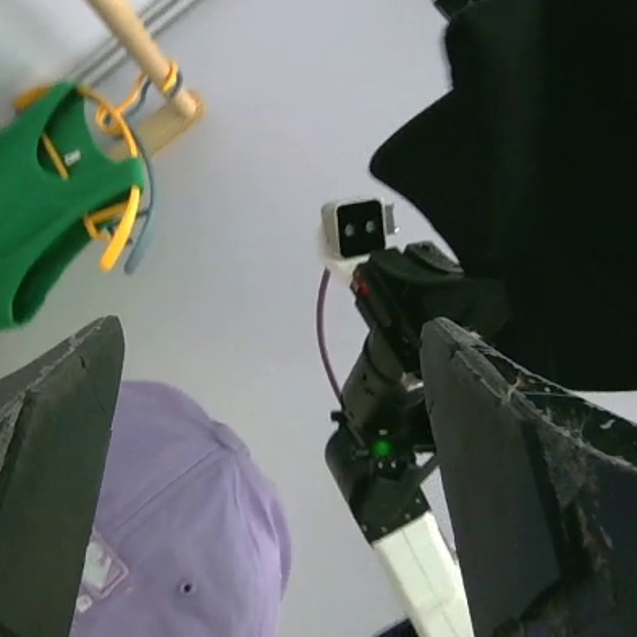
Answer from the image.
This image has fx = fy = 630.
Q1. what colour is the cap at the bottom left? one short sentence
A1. The cap is light purple.

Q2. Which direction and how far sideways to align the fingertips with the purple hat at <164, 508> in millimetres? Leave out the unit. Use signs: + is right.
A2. -45

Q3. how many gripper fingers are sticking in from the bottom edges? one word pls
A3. Two

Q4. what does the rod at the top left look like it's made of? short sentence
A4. It looks like it's made of wood.

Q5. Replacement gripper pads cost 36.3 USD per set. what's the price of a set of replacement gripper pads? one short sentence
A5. A set costs 36.3 USD.

